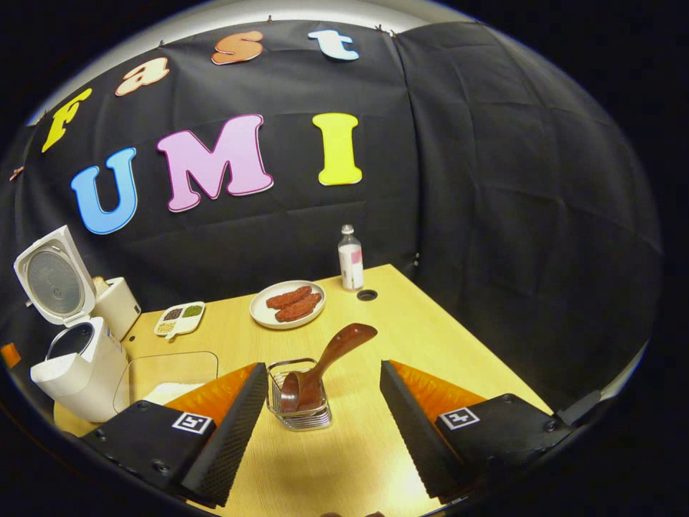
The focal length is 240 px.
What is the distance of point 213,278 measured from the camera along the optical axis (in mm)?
693

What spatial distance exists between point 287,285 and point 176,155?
0.59 m

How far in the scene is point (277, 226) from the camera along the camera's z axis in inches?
28.40

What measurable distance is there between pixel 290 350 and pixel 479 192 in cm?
78.9

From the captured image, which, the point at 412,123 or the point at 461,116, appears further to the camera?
the point at 412,123

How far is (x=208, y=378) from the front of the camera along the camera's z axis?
327 mm

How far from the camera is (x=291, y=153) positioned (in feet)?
2.15

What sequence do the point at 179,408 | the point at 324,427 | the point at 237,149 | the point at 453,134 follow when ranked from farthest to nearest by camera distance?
the point at 453,134
the point at 237,149
the point at 324,427
the point at 179,408

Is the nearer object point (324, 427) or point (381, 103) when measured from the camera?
point (324, 427)

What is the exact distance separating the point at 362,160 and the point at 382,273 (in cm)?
45.2

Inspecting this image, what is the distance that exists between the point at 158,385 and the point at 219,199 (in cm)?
61.0

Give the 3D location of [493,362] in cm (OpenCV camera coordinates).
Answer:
(26.8, 20.2, 30.0)

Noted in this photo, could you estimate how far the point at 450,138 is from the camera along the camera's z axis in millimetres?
685

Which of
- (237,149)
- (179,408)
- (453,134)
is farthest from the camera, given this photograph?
(453,134)

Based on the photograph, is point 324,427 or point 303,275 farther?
point 303,275

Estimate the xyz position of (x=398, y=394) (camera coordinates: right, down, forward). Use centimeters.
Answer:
(3.2, 8.3, 10.2)

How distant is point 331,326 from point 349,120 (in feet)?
2.46

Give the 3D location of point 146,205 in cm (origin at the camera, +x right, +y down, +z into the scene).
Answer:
(-63.0, -20.3, 51.7)

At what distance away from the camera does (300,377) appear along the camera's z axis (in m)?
0.25

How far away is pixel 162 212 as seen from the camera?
55.1 centimetres

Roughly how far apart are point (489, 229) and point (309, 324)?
676 mm

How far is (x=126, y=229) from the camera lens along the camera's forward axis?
50.5 centimetres

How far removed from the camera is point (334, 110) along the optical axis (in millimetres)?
649
